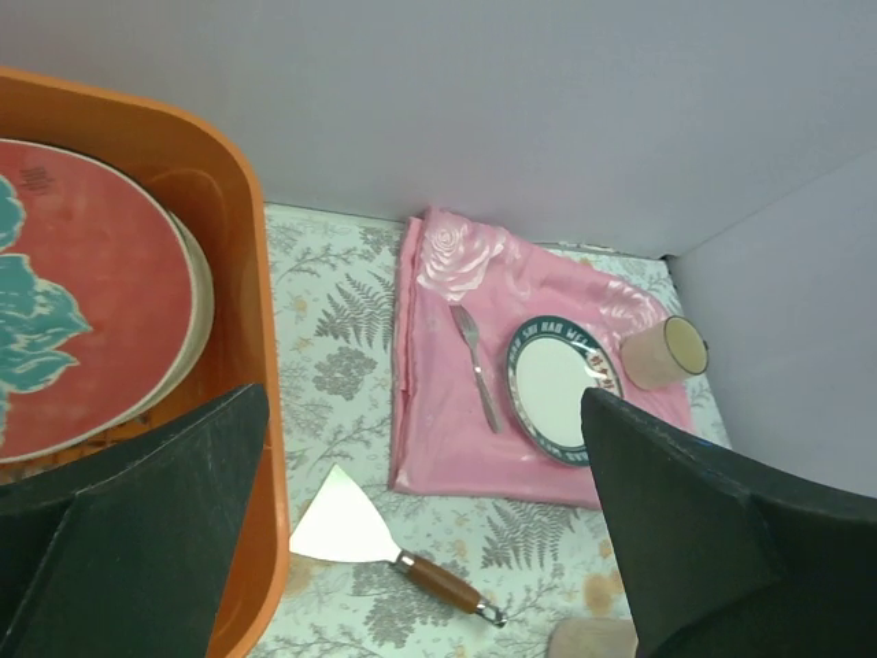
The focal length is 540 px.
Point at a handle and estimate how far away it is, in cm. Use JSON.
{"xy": [446, 586], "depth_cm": 50.9}
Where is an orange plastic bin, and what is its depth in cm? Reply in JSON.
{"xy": [202, 178], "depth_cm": 42.8}
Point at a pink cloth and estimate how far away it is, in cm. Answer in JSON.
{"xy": [455, 259], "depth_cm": 68.4}
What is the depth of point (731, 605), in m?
0.077
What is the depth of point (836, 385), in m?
0.776
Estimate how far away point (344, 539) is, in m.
0.499
